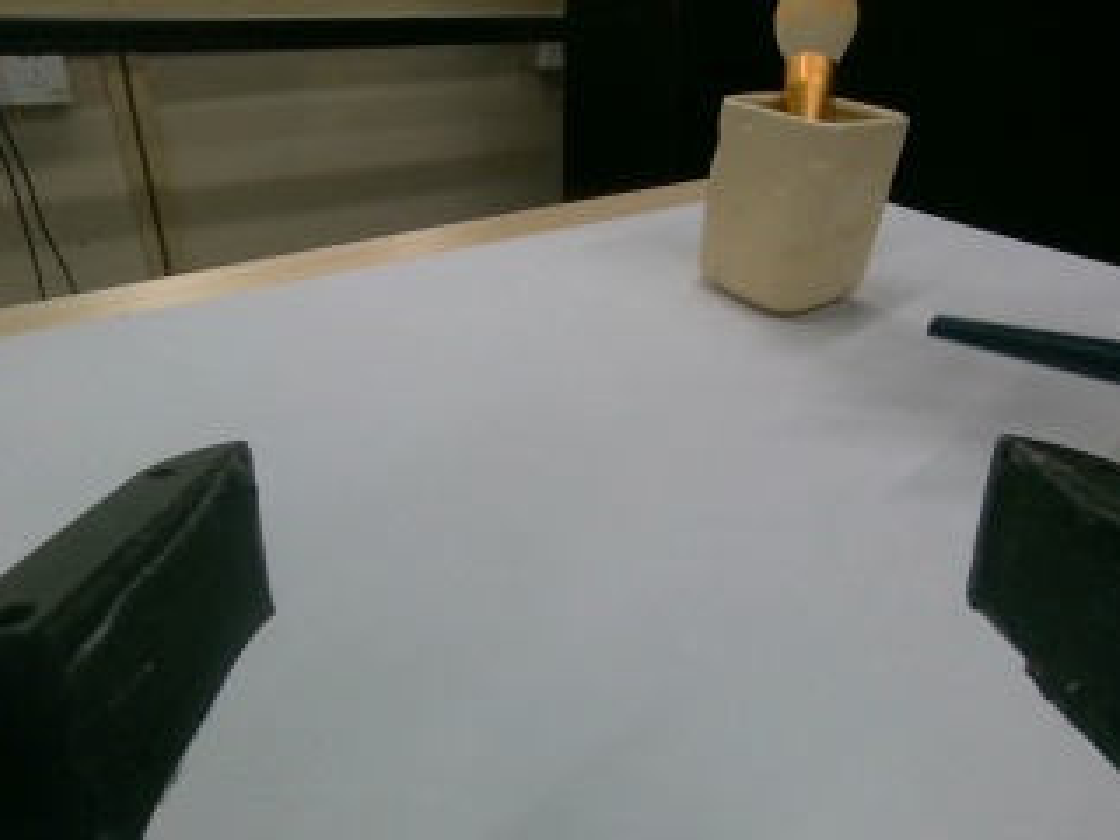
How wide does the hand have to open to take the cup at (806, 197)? 9.8 cm
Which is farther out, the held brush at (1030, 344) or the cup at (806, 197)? the cup
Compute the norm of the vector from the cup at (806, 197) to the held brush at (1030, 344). 13.7 cm
